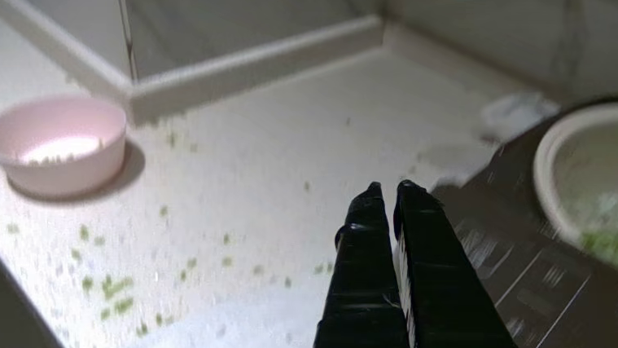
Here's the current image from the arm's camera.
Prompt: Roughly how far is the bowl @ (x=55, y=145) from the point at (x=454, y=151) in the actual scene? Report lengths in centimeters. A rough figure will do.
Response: 38 centimeters

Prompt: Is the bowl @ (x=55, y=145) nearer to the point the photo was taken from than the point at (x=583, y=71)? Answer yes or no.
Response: yes

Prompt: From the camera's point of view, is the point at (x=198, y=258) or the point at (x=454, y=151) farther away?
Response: the point at (x=454, y=151)

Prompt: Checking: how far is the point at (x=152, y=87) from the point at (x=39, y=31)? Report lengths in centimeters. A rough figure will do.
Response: 21 centimeters

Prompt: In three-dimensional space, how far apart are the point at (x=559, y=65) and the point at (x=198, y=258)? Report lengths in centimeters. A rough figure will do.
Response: 48 centimeters

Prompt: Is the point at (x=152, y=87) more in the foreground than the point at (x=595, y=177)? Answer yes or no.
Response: no

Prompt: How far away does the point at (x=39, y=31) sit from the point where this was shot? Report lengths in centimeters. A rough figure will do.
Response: 66 centimeters

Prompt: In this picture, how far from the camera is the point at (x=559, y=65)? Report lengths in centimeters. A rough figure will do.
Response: 62 centimeters

